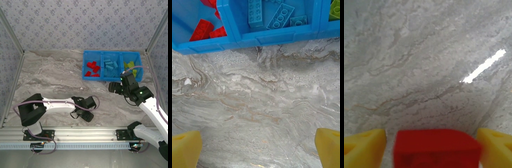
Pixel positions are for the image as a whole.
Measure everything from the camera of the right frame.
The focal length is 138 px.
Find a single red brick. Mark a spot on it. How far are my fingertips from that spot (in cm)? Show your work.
Where the fingertips would meet: pixel (430, 135), depth: about 9.3 cm
Single red brick: pixel (435, 147), depth: about 7.0 cm
Forward = object depth - fingertip depth = 7.0 - 9.3 = -2.3 cm
Right of the fingertips: about 0.2 cm
Down from the fingertips: about -0.3 cm
Straight-line distance = sqrt(forward^2 + right^2 + down^2) = sqrt((-2.3)^2 + 0.2^2 + (-0.3)^2) = 2.3 cm
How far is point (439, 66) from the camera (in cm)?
8.4
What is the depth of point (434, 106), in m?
0.091
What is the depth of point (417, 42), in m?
0.080
